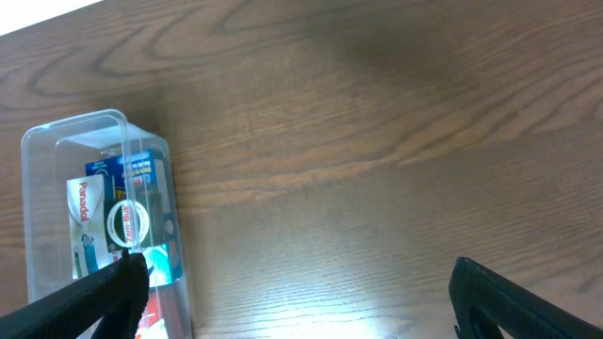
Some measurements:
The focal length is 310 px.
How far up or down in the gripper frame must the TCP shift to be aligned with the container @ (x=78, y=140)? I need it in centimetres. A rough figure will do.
Down: 6 cm.
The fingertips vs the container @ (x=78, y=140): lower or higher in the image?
Lower.
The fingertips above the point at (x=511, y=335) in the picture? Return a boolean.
True.
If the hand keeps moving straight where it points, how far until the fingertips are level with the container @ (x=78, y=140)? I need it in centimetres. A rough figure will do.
29 cm.
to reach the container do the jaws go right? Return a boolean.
False
